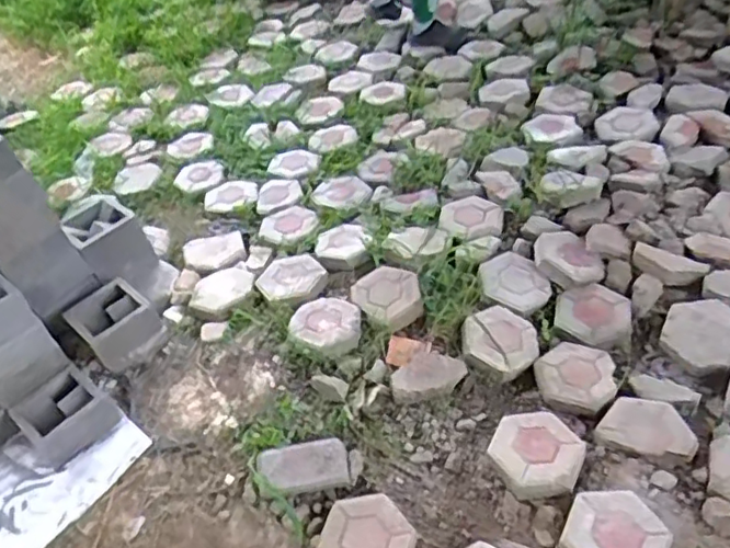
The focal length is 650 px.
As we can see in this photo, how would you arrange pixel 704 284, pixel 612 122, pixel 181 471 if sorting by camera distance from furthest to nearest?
1. pixel 612 122
2. pixel 704 284
3. pixel 181 471

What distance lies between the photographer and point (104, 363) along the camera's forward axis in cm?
183.9

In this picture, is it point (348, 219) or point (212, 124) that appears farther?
point (212, 124)

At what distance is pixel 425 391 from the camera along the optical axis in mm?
1664

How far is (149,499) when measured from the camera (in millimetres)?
1562

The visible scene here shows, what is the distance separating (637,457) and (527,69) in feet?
5.660

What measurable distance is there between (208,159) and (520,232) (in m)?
1.227

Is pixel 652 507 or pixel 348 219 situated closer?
pixel 652 507

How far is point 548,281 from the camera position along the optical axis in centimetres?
190.2

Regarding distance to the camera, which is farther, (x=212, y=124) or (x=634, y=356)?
(x=212, y=124)

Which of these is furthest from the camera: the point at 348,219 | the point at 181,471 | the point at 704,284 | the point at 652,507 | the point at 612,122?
the point at 612,122

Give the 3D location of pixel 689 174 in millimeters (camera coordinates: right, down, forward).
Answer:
(1130, -345, 2275)

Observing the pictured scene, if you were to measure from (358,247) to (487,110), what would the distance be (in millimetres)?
995

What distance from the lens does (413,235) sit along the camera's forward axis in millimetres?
2034

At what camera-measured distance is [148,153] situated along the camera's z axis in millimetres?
2600

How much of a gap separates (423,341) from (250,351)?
48.2 centimetres

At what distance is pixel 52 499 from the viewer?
1.607 m

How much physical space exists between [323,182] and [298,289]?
55.1 centimetres

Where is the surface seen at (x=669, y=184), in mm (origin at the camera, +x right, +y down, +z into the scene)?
(1035, -304, 2227)

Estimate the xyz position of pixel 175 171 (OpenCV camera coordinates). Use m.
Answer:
(-0.720, -0.390, 2.493)

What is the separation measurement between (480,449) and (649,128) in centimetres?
149.9

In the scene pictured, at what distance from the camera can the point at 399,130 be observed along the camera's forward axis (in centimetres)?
243.2

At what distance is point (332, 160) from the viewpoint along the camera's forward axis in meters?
2.412
